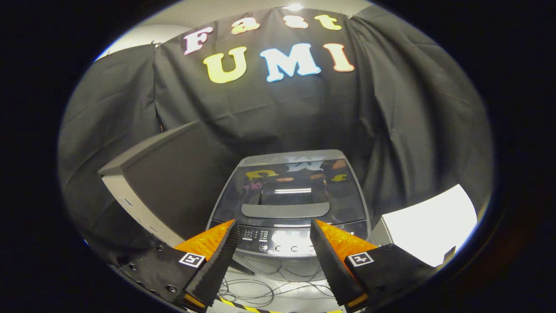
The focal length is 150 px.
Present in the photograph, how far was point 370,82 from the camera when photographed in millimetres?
749

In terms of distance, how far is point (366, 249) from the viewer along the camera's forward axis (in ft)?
0.241

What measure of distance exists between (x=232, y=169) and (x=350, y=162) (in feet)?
3.017

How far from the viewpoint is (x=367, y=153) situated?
3.418 feet

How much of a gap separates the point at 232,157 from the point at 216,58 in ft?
2.910

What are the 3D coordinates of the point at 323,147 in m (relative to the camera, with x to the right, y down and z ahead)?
(0.316, -0.077, 1.009)

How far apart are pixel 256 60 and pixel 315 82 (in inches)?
16.96

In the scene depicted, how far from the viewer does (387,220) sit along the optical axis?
12.39 inches

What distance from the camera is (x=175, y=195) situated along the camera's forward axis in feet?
0.970

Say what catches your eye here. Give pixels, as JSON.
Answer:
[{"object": "control panel", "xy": [282, 240]}, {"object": "grey top-loading washing machine", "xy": [288, 199]}]

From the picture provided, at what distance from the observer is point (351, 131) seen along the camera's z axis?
967 millimetres

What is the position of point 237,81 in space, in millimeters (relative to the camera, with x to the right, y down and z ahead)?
(-272, -592, 877)

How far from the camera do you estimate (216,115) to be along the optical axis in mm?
960

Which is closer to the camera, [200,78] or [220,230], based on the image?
[220,230]

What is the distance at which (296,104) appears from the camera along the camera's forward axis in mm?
902

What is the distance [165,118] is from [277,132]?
2.886ft

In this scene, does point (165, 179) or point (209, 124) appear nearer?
point (165, 179)
